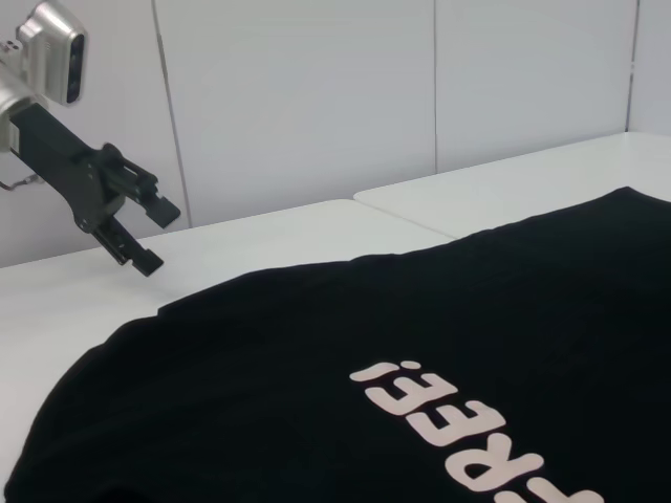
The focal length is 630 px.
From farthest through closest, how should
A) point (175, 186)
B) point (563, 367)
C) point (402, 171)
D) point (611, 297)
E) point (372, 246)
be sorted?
point (402, 171) > point (175, 186) > point (372, 246) > point (611, 297) > point (563, 367)

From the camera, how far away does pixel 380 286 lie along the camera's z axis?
558mm

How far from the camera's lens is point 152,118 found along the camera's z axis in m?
0.789

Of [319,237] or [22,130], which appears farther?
[319,237]

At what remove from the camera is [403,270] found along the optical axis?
0.591 meters

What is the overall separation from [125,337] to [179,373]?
0.068m

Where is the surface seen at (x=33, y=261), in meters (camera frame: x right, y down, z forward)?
(-0.367, 0.011, 0.762)

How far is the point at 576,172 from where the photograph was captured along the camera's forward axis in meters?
0.912

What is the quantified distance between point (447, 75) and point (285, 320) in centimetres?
59.0

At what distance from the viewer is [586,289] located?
0.531 metres

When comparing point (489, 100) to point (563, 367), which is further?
point (489, 100)

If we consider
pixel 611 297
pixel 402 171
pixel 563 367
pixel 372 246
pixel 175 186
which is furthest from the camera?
pixel 402 171

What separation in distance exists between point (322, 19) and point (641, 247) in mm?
496

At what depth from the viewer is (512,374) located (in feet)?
1.356

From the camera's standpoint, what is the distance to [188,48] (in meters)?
0.785

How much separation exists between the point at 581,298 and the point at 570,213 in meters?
0.237

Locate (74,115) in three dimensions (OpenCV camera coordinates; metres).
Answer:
(-0.312, -0.160, 0.749)

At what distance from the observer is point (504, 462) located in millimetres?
330

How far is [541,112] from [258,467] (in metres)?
0.877

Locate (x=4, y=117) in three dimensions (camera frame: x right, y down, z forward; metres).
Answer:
(-0.283, -0.113, 0.538)

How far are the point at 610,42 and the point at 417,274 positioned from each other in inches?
28.07

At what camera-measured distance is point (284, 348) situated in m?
0.459

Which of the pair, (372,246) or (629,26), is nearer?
(372,246)
